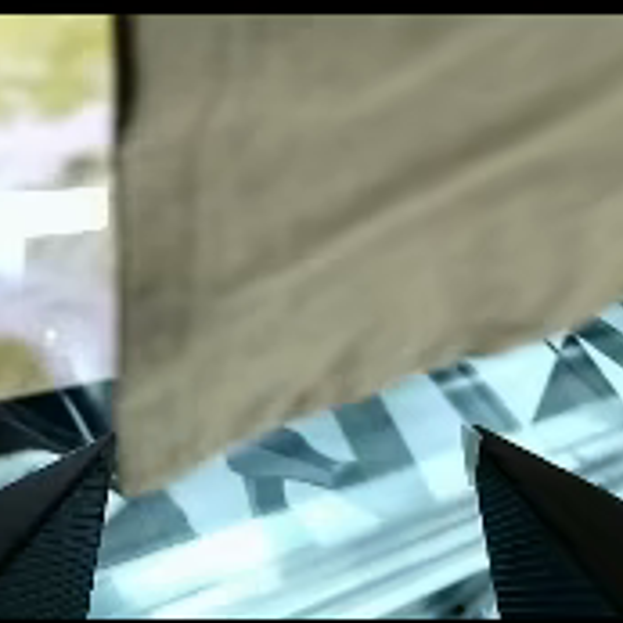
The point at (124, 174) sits 7.1 inches from the camera.
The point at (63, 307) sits 7.8 inches from the camera.
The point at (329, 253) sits 9.5 inches from the camera.
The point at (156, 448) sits 10.4 inches from the camera.
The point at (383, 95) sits 8.2 inches from the camera.
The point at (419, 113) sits 8.6 inches from the camera.
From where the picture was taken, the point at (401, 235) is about 10.0 inches away.
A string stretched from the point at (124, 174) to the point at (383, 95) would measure 2.6 inches.
